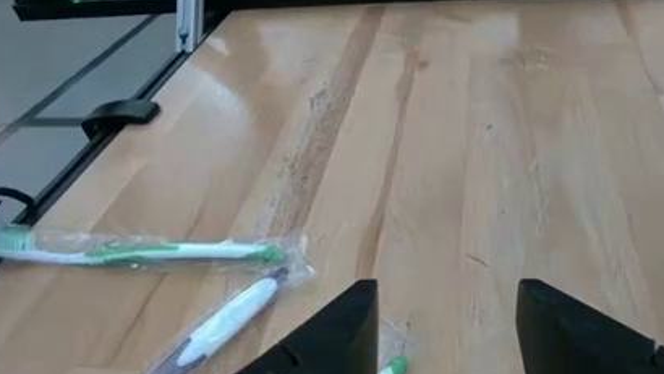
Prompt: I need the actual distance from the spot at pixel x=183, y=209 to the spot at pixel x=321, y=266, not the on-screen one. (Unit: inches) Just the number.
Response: 4.4

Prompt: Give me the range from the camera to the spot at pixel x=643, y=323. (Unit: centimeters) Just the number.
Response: 22.6

